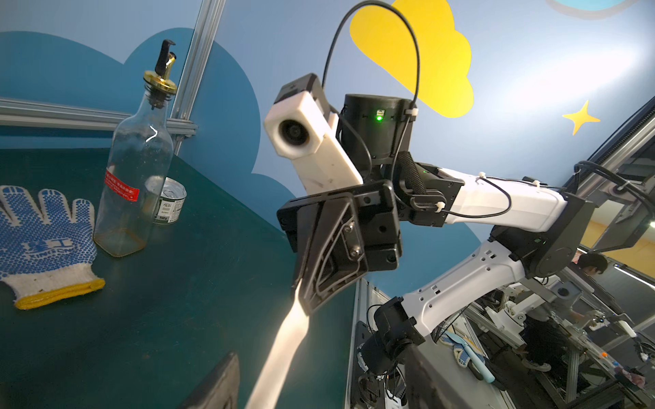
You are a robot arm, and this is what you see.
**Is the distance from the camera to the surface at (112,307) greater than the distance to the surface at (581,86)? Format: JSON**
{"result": false}

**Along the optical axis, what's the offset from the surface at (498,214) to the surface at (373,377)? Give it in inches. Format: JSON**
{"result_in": 5.6}

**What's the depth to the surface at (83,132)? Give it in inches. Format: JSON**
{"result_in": 18.5}

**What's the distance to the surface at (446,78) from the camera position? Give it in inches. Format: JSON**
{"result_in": 21.4}

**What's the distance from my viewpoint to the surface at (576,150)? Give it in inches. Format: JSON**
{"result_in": 21.1}

